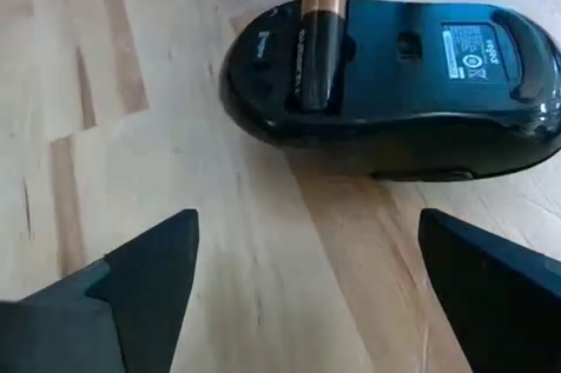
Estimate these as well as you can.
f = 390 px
Prompt: Going by the picture, should the dark computer mouse be shifted right or left to make it less off-centre?
Response: Left.

Prompt: If you pan a magnifier downward starting at the photo's top edge, which of the dark computer mouse or the copper-tipped dark battery @ 323,1 does it pass over first?
Response: The copper-tipped dark battery.

Prompt: From which side should air be blown at the dark computer mouse to move it away from the photo's middle, right or left?
Response: Left.

